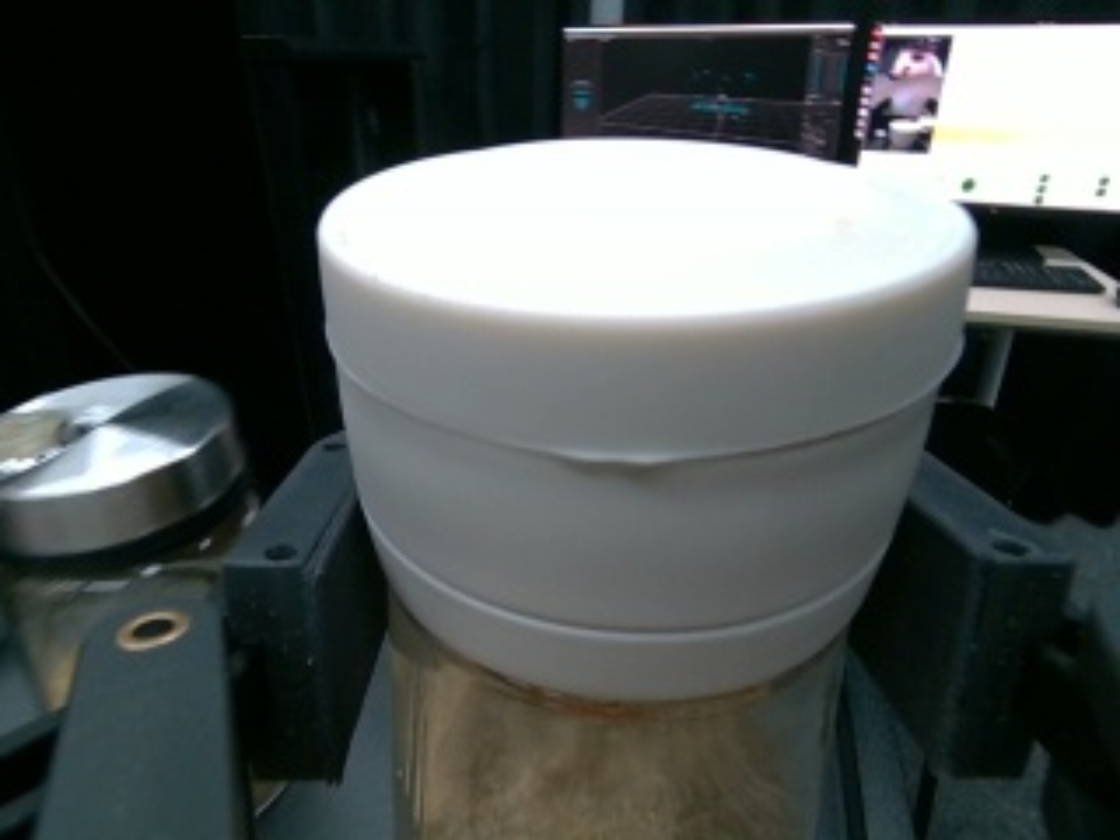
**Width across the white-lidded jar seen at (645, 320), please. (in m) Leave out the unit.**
0.049

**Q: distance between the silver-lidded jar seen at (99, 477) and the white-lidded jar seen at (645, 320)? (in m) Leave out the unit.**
0.204

